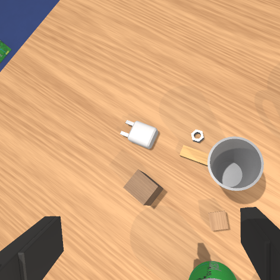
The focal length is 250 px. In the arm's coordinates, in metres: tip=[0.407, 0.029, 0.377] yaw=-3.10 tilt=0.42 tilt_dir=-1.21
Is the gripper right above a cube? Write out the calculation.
Cube: pixel (218, 221)
Going straight down, the gripper lands at: (193, 215)
Error right in the picture ≈ 0.038 m
Error up in the picture ≈ -0.009 m
Picture right, in the arm's axes = (cos(yaw), sin(yaw)) = (cos(-3.10), sin(-3.10)) = (-0.999, -0.042)
Picture up, in the arm's axes = (-sin(yaw), cos(yaw)) = (0.042, -0.999)
Move = error right × picture right + error up × picture up = 0.038 × (-0.999, -0.042) + (-0.009) × (0.042, -0.999) = (-0.038, 0.007) m
New position = tip + move = (0.407, 0.029) + (-0.038, 0.007) = (0.369, 0.036) m
Distance to move = √((-0.038)² + 0.007²) = 0.039 m
Lined up (within 0.02 m)? 0.039 ≥ 0.02, so no
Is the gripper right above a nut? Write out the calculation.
Nut: pixel (195, 132)
Going straight down, the gripper lands at: (193, 215)
Error right in the picture ≈ 0.014 m
Error up in the picture ≈ 0.135 m
Picture right, in the arm's axes = (cos(yaw), sin(yaw)) = (cos(-3.10), sin(-3.10)) = (-0.999, -0.042)
Picture up, in the arm's axes = (-sin(yaw), cos(yaw)) = (0.042, -0.999)
Move = error right × picture right + error up × picture up = 0.014 × (-0.999, -0.042) + 0.135 × (0.042, -0.999) = (-0.008, -0.135) m
New position = tip + move = (0.407, 0.029) + (-0.008, -0.135) = (0.399, -0.106) m
Distance to move = √((-0.008)² + (-0.135)²) = 0.135 m
Lined up (within 0.02 m)? 0.135 ≥ 0.02, so no
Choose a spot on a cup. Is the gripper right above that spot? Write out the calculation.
Cup: pixel (235, 163)
Going straight down, the gripper lands at: (193, 215)
Error right in the picture ≈ 0.074 m
Error up in the picture ≈ 0.078 m
Picture right, in the arm's axes = (cos(yaw), sin(yaw)) = (cos(-3.10), sin(-3.10)) = (-0.999, -0.042)
Picture up, in the arm's axes = (-sin(yaw), cos(yaw)) = (0.042, -0.999)
Move = error right × picture right + error up × picture up = 0.074 × (-0.999, -0.042) + 0.078 × (0.042, -0.999) = (-0.071, -0.081) m
New position = tip + move = (0.407, 0.029) + (-0.071, -0.081) = (0.336, -0.052) m
Distance to move = √((-0.071)² + (-0.081)²) = 0.108 m
Lined up (within 0.02 m)? 0.108 ≥ 0.02, so no
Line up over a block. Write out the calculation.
Block: pixel (143, 188)
Going straight down, the gripper lands at: (193, 215)
Error right in the picture ≈ -0.070 m
Error up in the picture ≈ 0.043 m
Picture right, in the arm's axes = (cos(yaw), sin(yaw)) = (cos(-3.10), sin(-3.10)) = (-0.999, -0.042)
Picture up, in the arm's axes = (-sin(yaw), cos(yaw)) = (0.042, -0.999)
Move = error right × picture right + error up × picture up = -0.070 × (-0.999, -0.042) + 0.043 × (0.042, -0.999) = (0.072, -0.040) m
New position = tip + move = (0.407, 0.029) + (0.072, -0.040) = (0.479, -0.011) m
Distance to move = √(0.072² + (-0.040)²) = 0.082 m
Lined up already (within 0.02 m)? 0.082 ≥ 0.02, so no
